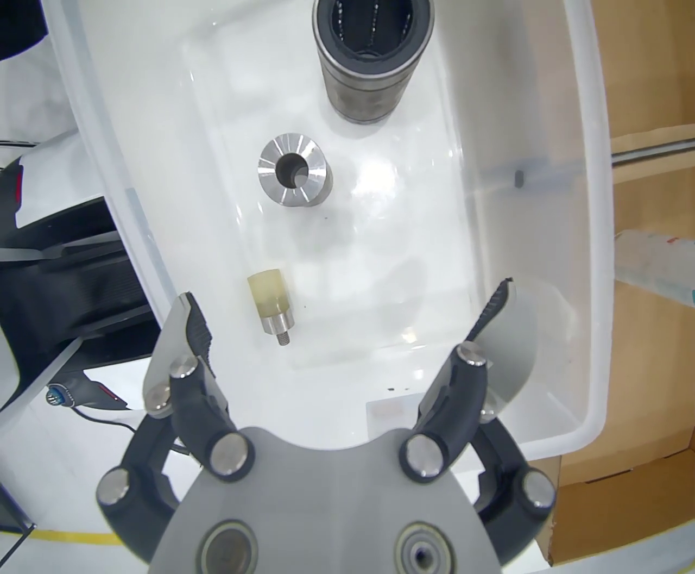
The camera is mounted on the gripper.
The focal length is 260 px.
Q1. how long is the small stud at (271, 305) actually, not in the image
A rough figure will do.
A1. That's around 65 mm.

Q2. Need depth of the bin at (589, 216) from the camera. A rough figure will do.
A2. 94 mm, roughly.

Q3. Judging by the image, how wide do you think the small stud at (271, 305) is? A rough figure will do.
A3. Something like 26 mm.

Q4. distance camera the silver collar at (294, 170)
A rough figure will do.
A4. 151 mm from the camera.

